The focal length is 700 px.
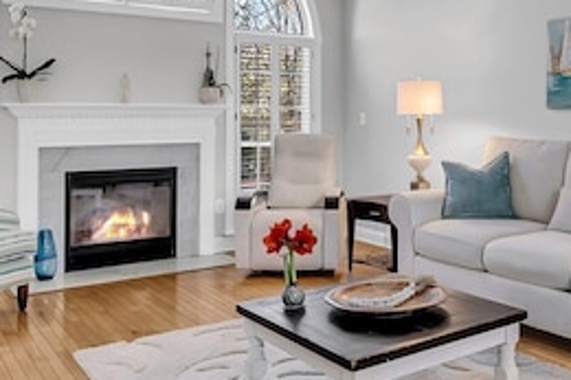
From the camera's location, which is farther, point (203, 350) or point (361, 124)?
point (361, 124)

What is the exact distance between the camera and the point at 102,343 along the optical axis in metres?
3.92

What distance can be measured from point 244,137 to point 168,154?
76 centimetres

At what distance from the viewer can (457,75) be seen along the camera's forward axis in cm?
542

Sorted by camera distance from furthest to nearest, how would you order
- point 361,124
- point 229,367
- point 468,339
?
point 361,124 > point 229,367 > point 468,339

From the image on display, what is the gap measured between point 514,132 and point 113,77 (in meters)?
3.12

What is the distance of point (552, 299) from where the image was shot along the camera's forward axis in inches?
134

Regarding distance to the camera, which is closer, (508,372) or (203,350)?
(508,372)

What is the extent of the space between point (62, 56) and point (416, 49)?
2751 millimetres

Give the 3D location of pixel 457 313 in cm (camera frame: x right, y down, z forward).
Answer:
(69, 49, 275)

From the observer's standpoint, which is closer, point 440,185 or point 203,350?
point 203,350

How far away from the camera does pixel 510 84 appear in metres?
4.92

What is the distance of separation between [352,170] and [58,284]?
9.17 feet

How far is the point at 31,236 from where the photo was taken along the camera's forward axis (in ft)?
14.7

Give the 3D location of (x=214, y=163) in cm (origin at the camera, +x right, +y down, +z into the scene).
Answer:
(-57, -23, 616)

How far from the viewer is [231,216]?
627 cm

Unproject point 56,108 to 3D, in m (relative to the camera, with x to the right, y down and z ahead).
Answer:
(-1.62, -0.60, 5.44)

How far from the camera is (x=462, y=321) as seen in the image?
265 centimetres

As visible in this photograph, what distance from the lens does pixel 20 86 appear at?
213 inches

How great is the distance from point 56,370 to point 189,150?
278 cm

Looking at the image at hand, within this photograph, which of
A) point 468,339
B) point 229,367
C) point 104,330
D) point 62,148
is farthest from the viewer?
point 62,148

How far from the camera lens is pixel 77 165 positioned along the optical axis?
5656 mm

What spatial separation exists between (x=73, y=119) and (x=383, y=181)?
8.49ft
